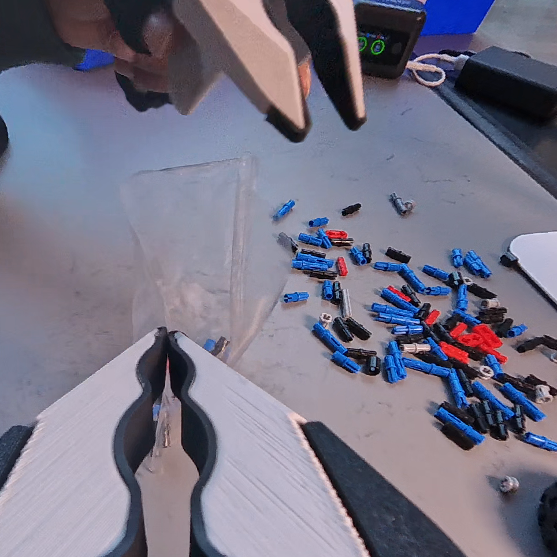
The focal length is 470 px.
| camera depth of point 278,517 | 2.8in |
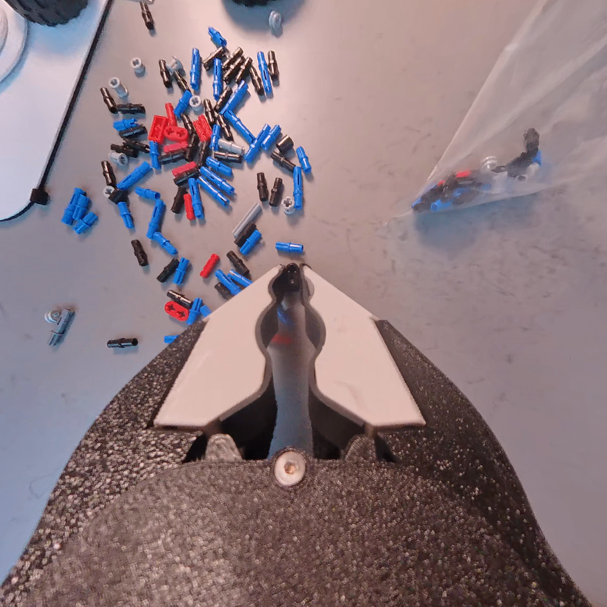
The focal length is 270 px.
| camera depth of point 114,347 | 6.1in |
